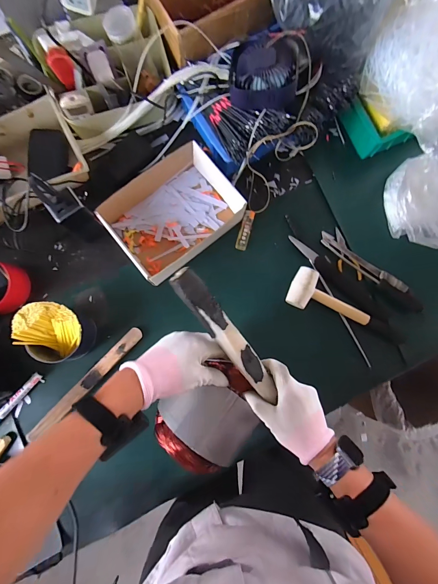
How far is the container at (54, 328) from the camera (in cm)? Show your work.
Opposite edges: (10, 332), (97, 332)
Real size ≈ 15.9 cm
Size in the image = 97 - 10 = 87 px
Focal length ≈ 280 px
Depth = focal length * real size / size in the image = 280 * 15.9 / 87 = 51.2 cm
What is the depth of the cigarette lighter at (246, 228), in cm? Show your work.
Opposite edges: (251, 210), (239, 250)
Real size ≈ 9.0 cm
Size in the image = sqrt((251 - 239)^2 + (250 - 210)^2) = 42 px
Depth = focal length * real size / size in the image = 280 * 9.0 / 42 = 60.0 cm
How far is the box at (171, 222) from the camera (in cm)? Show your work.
Opposite edges: (122, 250), (222, 172)
Real size ≈ 25.5 cm
Size in the image = sqrt((222 - 122)^2 + (250 - 172)^2) = 127 px
Depth = focal length * real size / size in the image = 280 * 25.5 / 127 = 56.2 cm
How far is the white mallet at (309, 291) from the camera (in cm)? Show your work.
Opposite edges: (289, 286), (371, 318)
Real size ≈ 18.0 cm
Size in the image = sqrt((371 - 289)^2 + (318 - 286)^2) = 88 px
Depth = focal length * real size / size in the image = 280 * 18.0 / 88 = 57.3 cm
